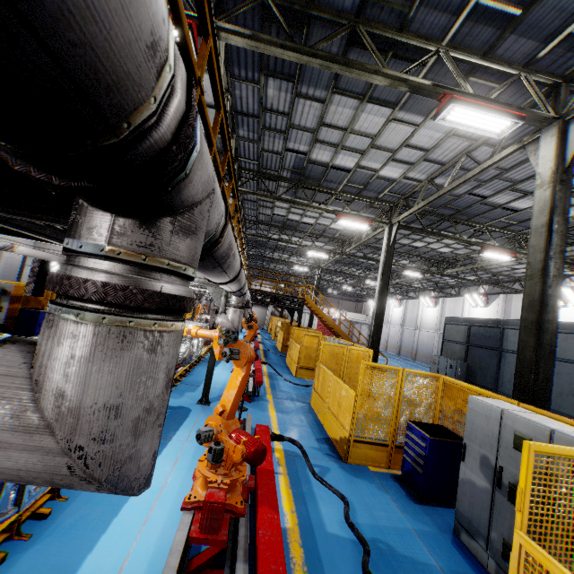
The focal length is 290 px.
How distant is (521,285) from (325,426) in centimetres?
2316

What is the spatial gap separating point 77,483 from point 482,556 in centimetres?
574

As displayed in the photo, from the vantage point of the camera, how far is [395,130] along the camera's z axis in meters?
8.91

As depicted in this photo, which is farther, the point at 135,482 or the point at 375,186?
the point at 375,186

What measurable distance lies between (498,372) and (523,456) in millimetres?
12766

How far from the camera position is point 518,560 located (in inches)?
96.5

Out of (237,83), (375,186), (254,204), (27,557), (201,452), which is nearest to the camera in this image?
(27,557)

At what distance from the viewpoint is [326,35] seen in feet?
20.8

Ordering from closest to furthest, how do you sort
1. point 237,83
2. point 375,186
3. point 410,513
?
point 410,513 → point 237,83 → point 375,186

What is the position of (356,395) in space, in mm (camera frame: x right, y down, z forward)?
(1578, 2474, 6516)

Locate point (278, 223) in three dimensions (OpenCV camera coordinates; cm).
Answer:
(-61, -451, 2045)

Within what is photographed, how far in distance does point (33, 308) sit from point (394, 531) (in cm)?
1564

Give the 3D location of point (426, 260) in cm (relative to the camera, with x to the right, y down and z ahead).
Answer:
(1070, -203, 2202)

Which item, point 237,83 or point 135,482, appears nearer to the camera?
point 135,482

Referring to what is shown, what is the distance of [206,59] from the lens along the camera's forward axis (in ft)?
9.01

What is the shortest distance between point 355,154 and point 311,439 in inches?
374

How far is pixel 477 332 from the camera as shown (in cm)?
1448

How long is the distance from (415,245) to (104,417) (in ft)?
69.6

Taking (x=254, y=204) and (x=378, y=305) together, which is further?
(x=254, y=204)

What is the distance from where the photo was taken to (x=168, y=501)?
419 cm

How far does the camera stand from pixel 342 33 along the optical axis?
5.82 metres

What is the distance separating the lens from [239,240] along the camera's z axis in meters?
9.63

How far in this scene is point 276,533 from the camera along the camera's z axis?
3.17 metres
